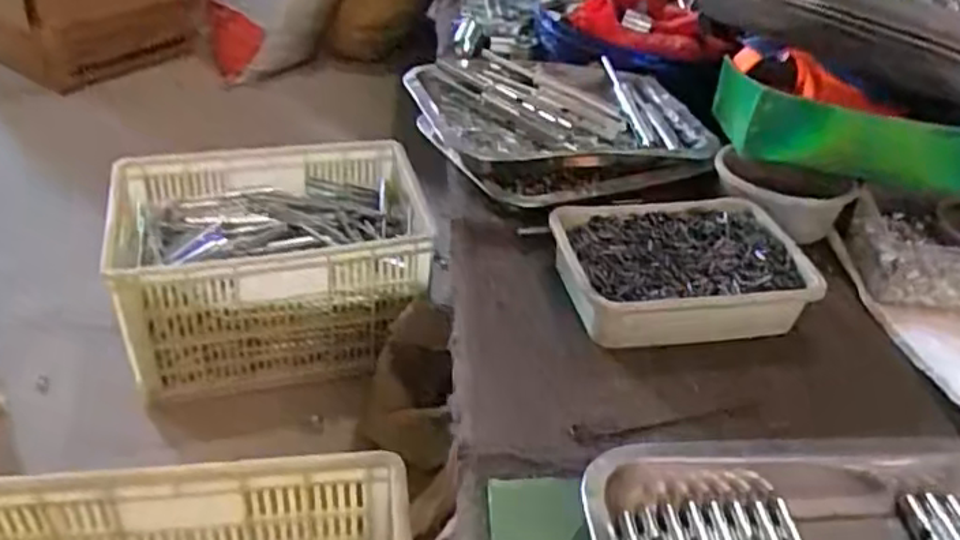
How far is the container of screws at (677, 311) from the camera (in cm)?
59.9
